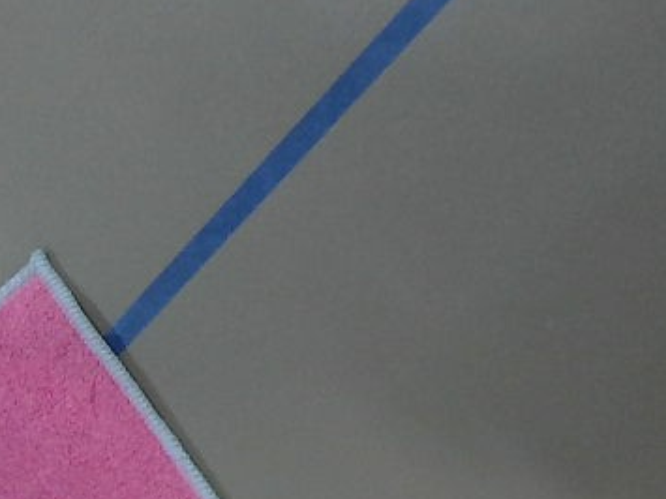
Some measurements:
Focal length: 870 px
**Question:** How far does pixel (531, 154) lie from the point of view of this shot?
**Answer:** Pixel (531, 154) lies at roughly 27.2 cm from the camera.

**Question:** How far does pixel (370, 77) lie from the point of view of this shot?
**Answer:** Pixel (370, 77) lies at roughly 29.0 cm from the camera.

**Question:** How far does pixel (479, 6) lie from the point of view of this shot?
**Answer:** Pixel (479, 6) lies at roughly 27.7 cm from the camera.

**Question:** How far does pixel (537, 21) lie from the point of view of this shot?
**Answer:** Pixel (537, 21) lies at roughly 27.0 cm from the camera.

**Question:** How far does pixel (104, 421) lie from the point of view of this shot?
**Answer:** Pixel (104, 421) lies at roughly 33.0 cm from the camera.

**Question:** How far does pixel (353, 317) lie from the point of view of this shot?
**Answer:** Pixel (353, 317) lies at roughly 29.5 cm from the camera.

